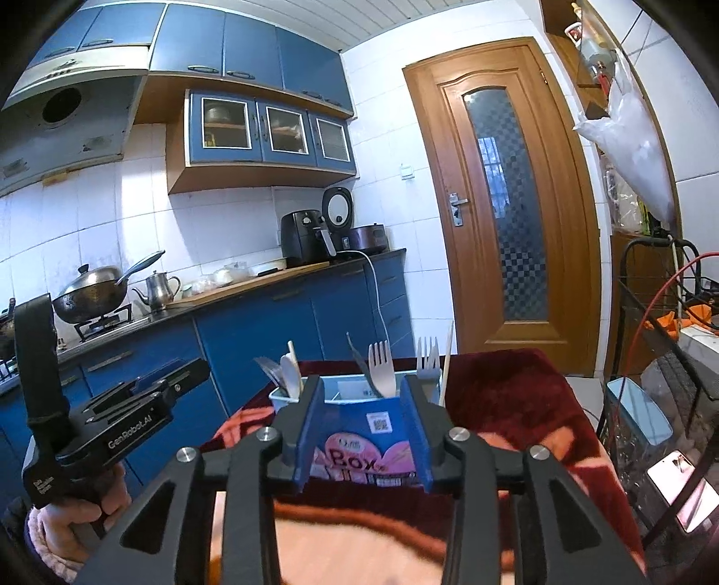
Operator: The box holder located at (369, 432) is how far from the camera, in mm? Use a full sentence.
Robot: From where the picture was taken, the box holder located at (369, 432) is about 243 mm away.
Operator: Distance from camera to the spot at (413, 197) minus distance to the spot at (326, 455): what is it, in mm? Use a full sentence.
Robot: With the spot at (326, 455) set to zero depth, the spot at (413, 197) sits at 1210 mm.
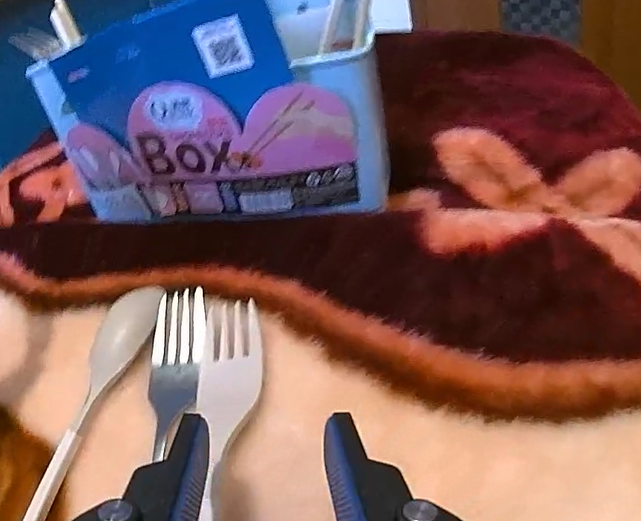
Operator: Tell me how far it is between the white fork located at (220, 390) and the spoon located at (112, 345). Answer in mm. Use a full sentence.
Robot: The vector from the white fork located at (220, 390) to the spoon located at (112, 345) has a length of 56 mm.
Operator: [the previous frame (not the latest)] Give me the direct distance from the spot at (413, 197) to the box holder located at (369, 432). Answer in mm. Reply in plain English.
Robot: Straight-line distance, the spot at (413, 197) to the box holder located at (369, 432): 1489 mm.
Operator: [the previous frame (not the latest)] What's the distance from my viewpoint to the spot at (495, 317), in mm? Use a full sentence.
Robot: Looking through the camera, the spot at (495, 317) is about 1384 mm away.
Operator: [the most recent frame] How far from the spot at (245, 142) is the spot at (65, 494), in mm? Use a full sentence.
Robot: The distance from the spot at (65, 494) to the spot at (245, 142) is 170 mm.
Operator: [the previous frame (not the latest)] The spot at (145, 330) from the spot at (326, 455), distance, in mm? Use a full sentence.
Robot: The straight-line distance between the spot at (145, 330) and the spot at (326, 455) is 623 mm.
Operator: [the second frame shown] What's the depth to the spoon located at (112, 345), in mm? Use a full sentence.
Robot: The picture puts the spoon located at (112, 345) at a depth of 179 mm.
